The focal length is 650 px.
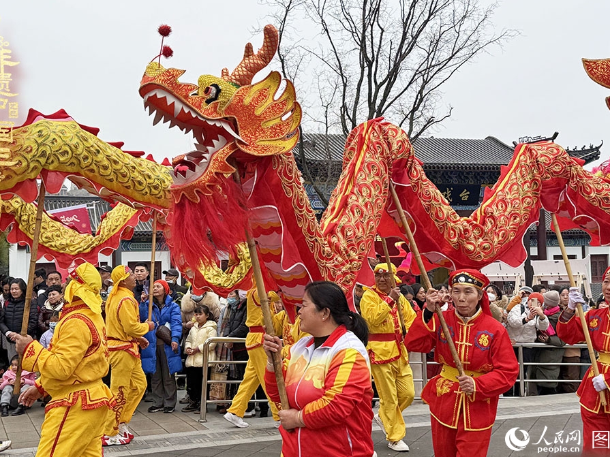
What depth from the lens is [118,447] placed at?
20.3 ft

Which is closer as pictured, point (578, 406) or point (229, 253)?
point (229, 253)

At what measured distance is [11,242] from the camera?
683 centimetres

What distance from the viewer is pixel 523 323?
8.33m

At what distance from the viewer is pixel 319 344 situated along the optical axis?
303cm

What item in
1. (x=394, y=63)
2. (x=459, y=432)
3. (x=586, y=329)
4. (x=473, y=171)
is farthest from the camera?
(x=473, y=171)

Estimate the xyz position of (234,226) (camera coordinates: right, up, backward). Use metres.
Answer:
(-0.39, 0.01, -3.56)

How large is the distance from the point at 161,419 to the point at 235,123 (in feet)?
16.5

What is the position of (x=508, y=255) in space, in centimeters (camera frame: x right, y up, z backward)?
(165, -22, -530)

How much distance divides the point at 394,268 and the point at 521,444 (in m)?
2.05

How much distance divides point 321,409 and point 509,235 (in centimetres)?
284

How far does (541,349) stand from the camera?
8568mm

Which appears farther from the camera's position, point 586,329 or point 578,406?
point 578,406

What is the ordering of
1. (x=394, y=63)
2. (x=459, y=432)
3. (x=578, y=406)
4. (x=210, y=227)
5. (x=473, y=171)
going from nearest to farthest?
1. (x=210, y=227)
2. (x=459, y=432)
3. (x=578, y=406)
4. (x=394, y=63)
5. (x=473, y=171)

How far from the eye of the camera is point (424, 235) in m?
4.93

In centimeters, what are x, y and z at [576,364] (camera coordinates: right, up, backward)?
(334, -167, -805)

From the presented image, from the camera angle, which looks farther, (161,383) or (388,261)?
(161,383)

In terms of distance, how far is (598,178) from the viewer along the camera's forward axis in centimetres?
541

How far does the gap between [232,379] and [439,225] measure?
4.15m

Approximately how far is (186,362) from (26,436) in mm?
1998

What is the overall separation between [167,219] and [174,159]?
0.34m

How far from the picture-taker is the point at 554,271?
16.2 m

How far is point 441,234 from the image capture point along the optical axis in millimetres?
4842
